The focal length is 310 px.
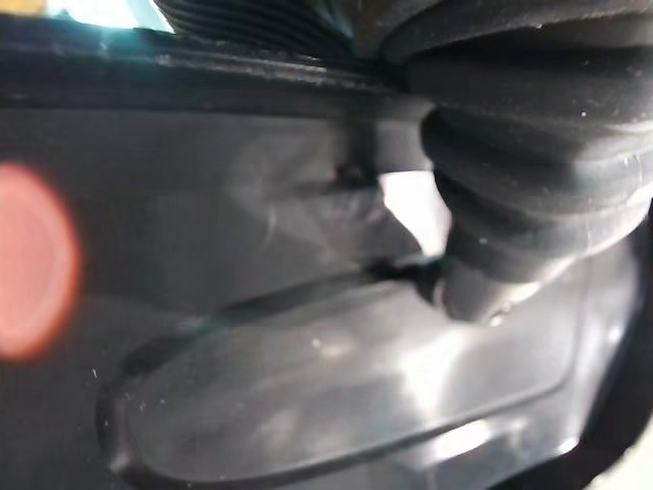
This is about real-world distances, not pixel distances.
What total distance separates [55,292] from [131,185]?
0.096 feet

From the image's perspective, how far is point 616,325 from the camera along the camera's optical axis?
0.156 metres

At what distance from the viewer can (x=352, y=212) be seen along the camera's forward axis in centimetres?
9.0

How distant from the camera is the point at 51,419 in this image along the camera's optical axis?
75 millimetres

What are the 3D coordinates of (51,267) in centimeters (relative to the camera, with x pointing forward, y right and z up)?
(6.7, -6.2, -0.3)

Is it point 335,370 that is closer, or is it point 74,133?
point 74,133

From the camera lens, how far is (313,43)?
0.294 ft

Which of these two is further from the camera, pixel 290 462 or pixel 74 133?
pixel 290 462

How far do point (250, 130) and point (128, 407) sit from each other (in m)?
0.080

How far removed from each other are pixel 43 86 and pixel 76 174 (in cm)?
1.7

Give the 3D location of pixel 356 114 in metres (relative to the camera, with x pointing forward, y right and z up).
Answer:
(0.081, 0.006, 0.037)

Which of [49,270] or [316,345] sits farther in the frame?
[316,345]

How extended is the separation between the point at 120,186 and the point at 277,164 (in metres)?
0.036

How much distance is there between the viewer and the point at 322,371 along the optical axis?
0.101 meters

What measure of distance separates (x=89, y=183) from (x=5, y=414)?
58 mm

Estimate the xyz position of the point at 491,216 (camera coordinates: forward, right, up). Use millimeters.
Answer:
(63, 32, 8)

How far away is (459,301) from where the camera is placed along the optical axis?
0.085 meters

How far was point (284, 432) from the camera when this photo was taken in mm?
102

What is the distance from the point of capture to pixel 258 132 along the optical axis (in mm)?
77

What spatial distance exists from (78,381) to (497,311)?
4.26 inches

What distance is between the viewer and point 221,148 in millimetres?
75
